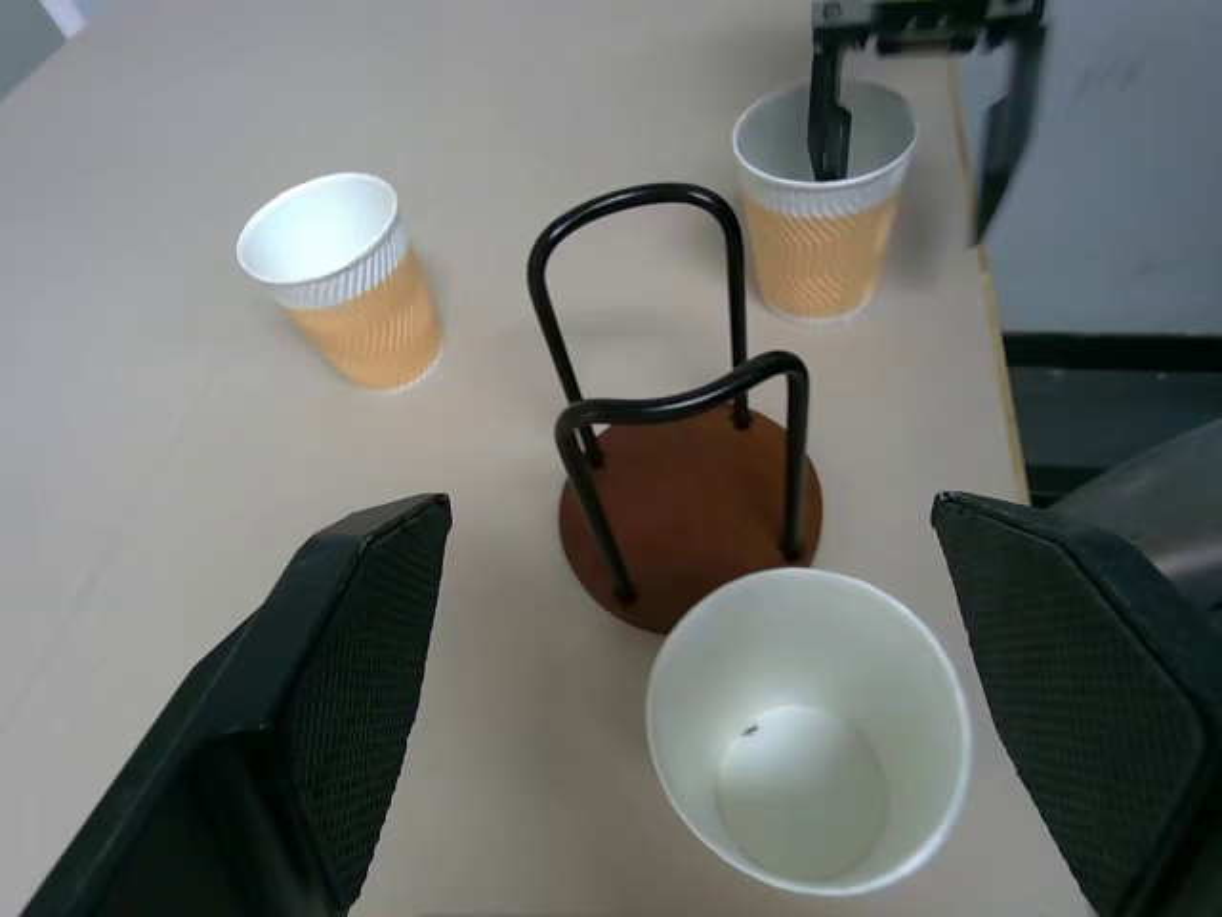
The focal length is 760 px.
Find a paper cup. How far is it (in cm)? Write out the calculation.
Location: (325, 247)
Edge pixels: (284, 192), (437, 358)
Apparent size = √((437 − 284)² + (358 − 192)²) = 226 px
Real size ≈ 10.0 cm
Distance = focal length × real size ÷ apparent size = 760 × 10.0 ÷ 226 = 33.6 cm
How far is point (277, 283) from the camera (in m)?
0.30
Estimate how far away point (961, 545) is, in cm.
9.7
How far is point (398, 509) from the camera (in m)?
0.09
